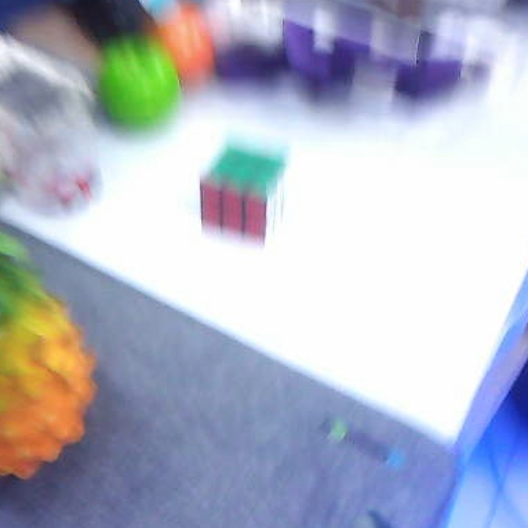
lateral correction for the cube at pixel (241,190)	20 millimetres to the right
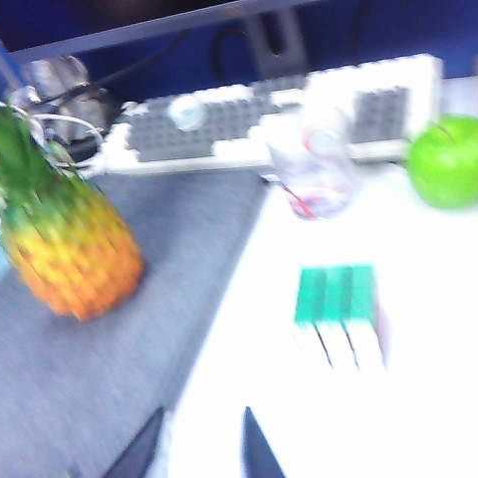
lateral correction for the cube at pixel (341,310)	69 millimetres to the right
